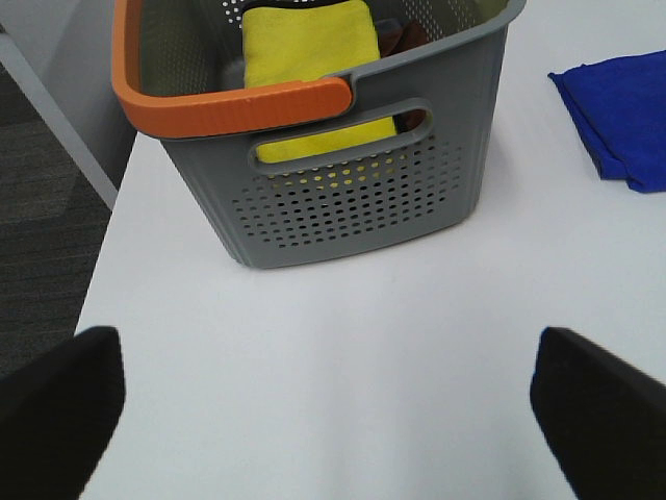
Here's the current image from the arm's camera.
Which direction and how far sideways to align the fingertips with the yellow cloth at (307, 53), in centimetres?

left: 1.7 centimetres

which direction should the robot hand go, and how much, to face the orange handle at (230, 104) straight on
Use centimetres.

left: 5.1 centimetres, up: 3.6 centimetres

In image space from the wrist cam, does the gripper go up or down toward the yellow cloth at (307, 53)?

up

find the forward offset of the yellow cloth at (307, 53) from the fingertips along the tool axis
Use centimetres.

43.2 centimetres

what's the forward distance to the orange handle at (230, 104) from the fingertips along the tool axis
Use centimetres.

18.1 centimetres

